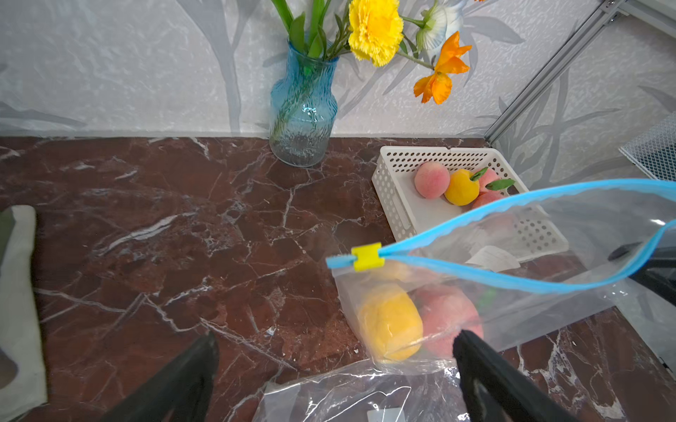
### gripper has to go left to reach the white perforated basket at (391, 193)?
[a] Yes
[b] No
b

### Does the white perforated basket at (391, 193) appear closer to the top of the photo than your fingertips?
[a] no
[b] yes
b

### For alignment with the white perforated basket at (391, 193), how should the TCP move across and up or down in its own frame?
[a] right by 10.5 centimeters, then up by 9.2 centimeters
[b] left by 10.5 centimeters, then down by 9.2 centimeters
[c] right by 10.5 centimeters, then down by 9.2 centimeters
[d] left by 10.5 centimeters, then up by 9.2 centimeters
c

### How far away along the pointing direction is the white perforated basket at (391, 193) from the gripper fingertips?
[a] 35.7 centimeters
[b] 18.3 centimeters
a

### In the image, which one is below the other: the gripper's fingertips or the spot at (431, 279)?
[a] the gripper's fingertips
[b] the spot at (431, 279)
a

